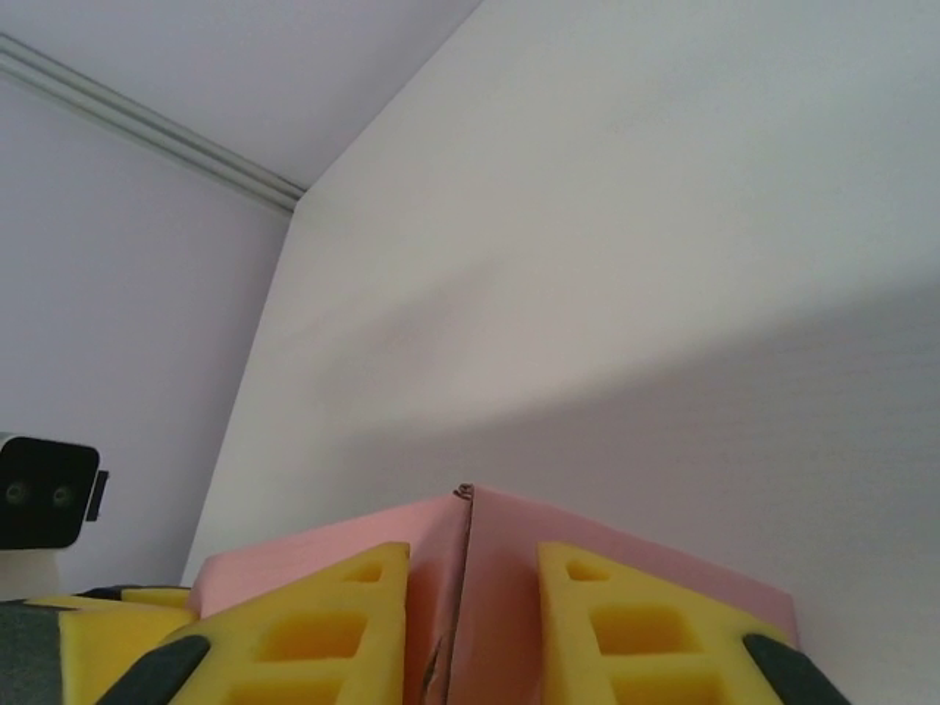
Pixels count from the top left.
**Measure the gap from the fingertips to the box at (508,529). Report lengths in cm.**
1.0 cm

